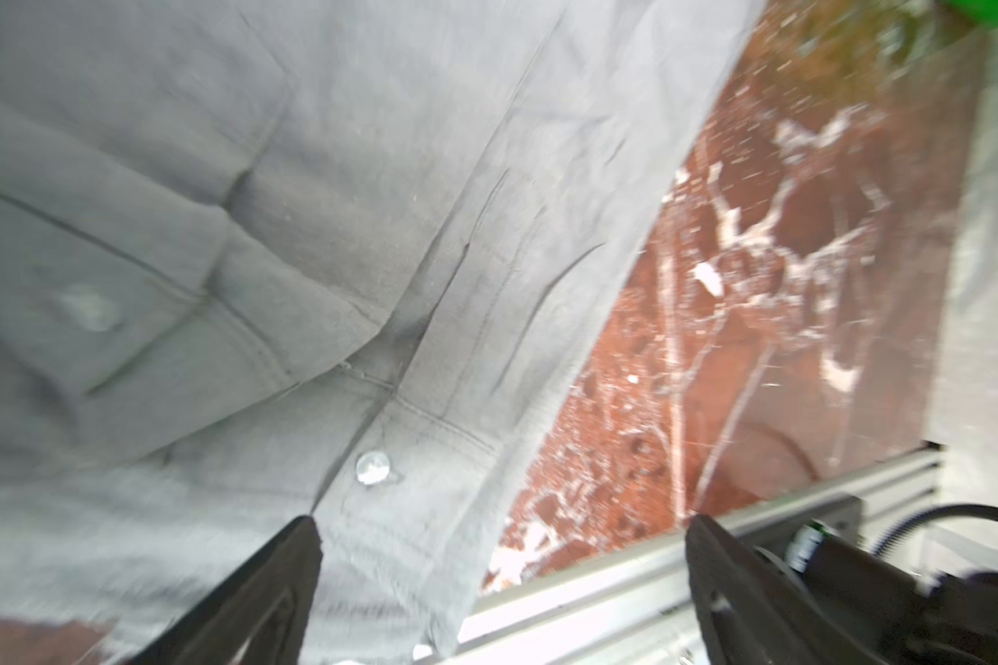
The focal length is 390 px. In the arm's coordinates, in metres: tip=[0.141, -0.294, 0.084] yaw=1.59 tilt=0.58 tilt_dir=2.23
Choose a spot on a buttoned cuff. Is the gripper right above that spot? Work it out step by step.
Buttoned cuff: at (418, 452)
Spot straight below the gripper: (409, 424)
Gap right in the image ≈ 0.003 m
Gap up in the image ≈ -0.012 m
Image right, in the arm's axes = (cos(yaw), sin(yaw)) = (cos(1.59), sin(1.59)) = (-0.019, 1.000)
Image up, in the arm's axes = (-sin(yaw), cos(yaw)) = (-1.000, -0.019)
Move = gap right × image right + gap up × image up = 0.003 × (-0.019, 1.000) + (-0.012) × (-1.000, -0.019) = (0.012, 0.003) m
New position = tip + move = (0.141, -0.294) + (0.012, 0.003) = (0.153, -0.291) m
Distance to move = √(0.012² + 0.003²) = 0.012 m
Lined up (within 0.02 m)? 0.012 < 0.02, so yes
